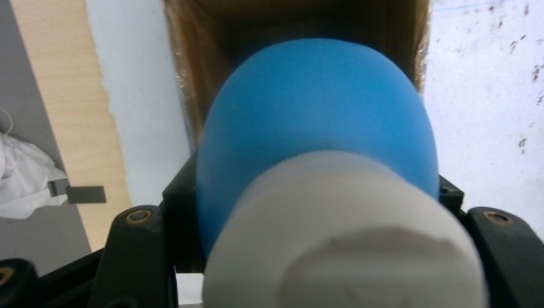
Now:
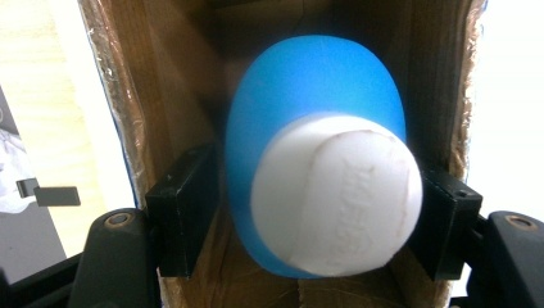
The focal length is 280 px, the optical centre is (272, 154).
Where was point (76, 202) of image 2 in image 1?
[102, 199]
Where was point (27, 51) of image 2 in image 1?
[68, 68]
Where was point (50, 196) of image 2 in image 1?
[79, 195]
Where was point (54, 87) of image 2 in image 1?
[89, 98]
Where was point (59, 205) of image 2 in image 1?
[87, 203]
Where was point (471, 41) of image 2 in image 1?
[423, 72]
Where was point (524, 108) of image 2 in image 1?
[491, 116]
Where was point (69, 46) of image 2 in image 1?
[106, 63]
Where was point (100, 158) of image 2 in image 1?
[127, 160]
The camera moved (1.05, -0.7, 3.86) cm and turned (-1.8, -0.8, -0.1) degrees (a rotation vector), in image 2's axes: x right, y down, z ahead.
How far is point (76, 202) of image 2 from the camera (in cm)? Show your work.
In image 1: (102, 199)
Lens distortion: small
Without the rotation = (102, 199) rotated by (1.8, 0.8, 0.1) degrees = (108, 189)
Parallax in x = 108 − 76 = 32 px
Pixels from centre = 108 − 272 = -164 px
Depth = (focal length × move right − pixels from centre × move ahead) / parallax = (280 × 1.05 − (-164) × 3.86) / 32 = (294 − (-633.04)) / 32 = 927.04 / 32 = 29.0 cm
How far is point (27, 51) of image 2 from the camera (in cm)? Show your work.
In image 1: (68, 68)
Lens distortion: small
Without the rotation = (68, 68) rotated by (1.8, 0.8, 0.1) degrees = (72, 59)
Parallax in x = 72 − 27 = 45 px
Pixels from centre = 72 − 272 = -200 px
Depth = (focal length × move right − pixels from centre × move ahead) / parallax = (280 × 1.05 − (-200) × 3.86) / 45 = (294 − (-772)) / 45 = 1066 / 45 = 23.7 cm
